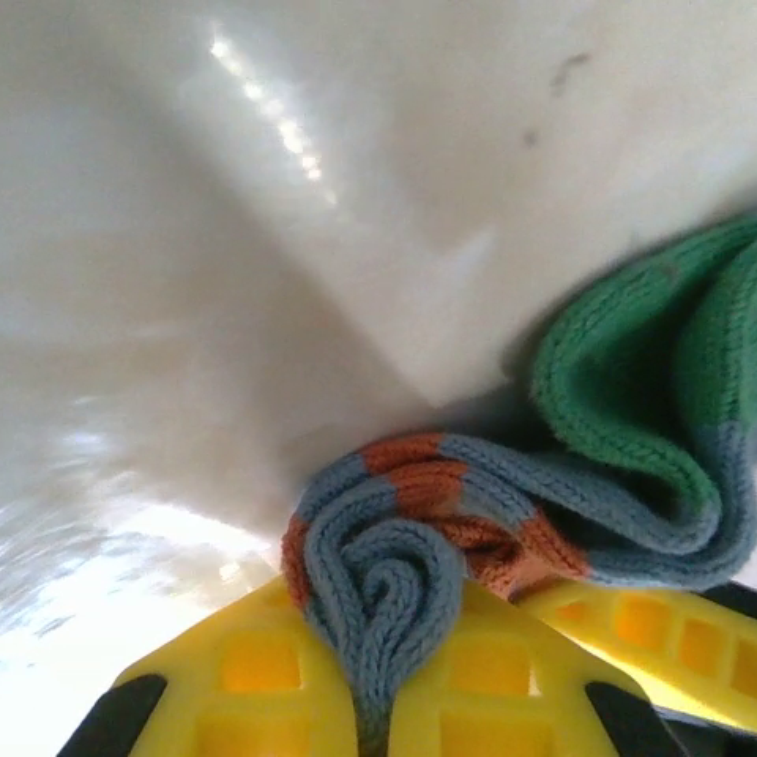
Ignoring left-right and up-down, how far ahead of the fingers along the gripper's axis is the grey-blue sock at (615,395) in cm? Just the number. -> 0.8
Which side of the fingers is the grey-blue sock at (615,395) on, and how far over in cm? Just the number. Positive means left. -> -3.4
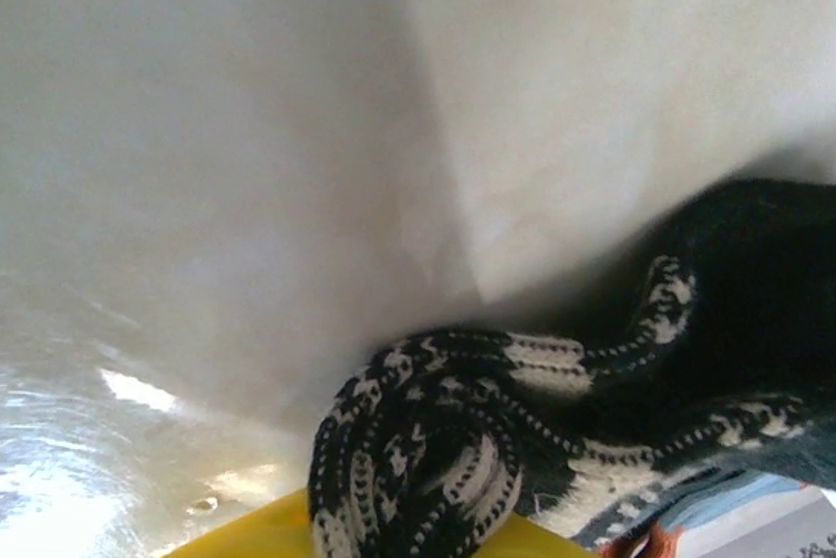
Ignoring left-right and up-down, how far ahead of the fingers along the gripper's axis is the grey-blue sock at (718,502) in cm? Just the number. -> 12.4
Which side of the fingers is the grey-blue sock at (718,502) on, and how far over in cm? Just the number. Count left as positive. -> -14.4
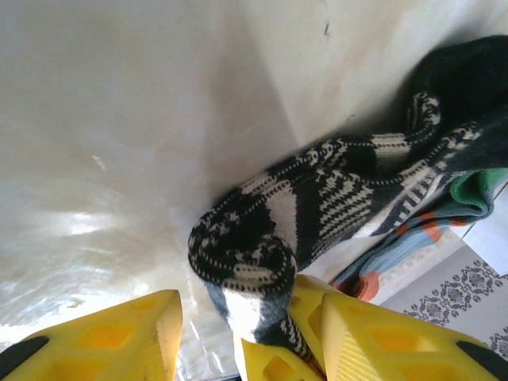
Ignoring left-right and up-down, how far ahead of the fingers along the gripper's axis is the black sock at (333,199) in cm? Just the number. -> 2.4
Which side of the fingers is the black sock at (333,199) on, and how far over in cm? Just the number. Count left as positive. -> -2.7
